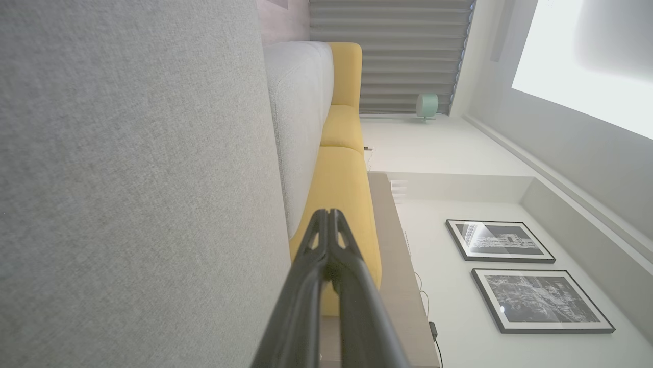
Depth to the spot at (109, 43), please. 13.4 cm
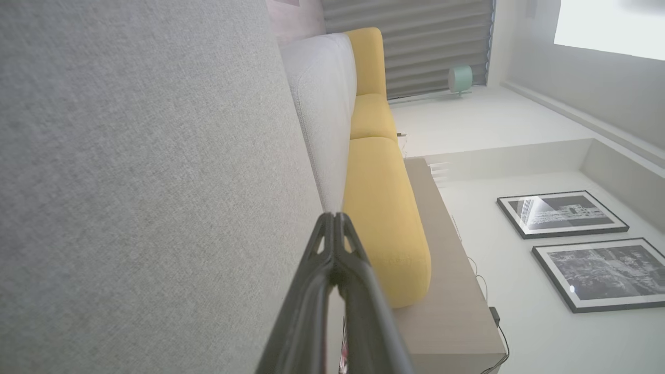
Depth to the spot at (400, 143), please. 240.2 cm
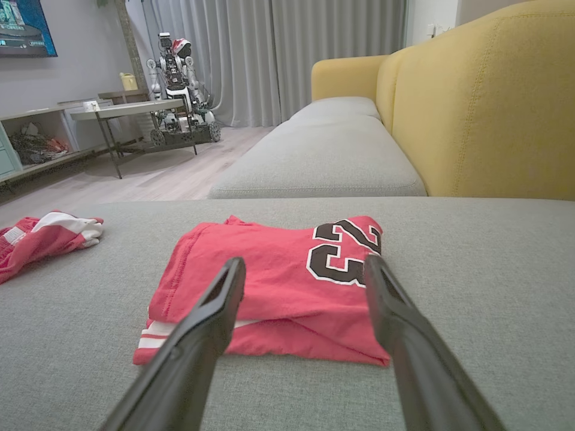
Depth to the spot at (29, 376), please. 25.0 cm
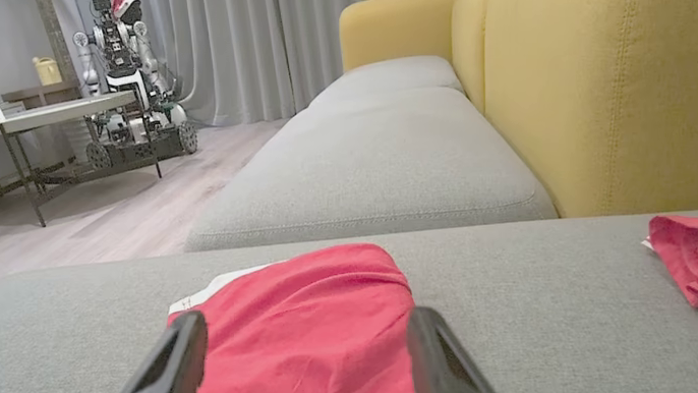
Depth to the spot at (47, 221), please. 226.2 cm
